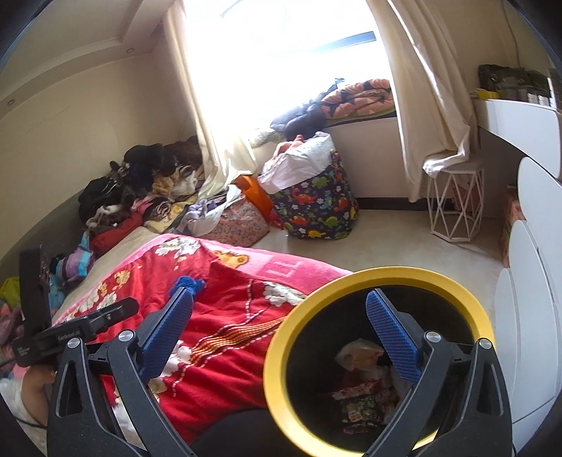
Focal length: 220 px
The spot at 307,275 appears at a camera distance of 387 millimeters.
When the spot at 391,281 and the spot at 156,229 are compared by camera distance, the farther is the spot at 156,229.
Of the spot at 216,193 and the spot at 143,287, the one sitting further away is the spot at 216,193.
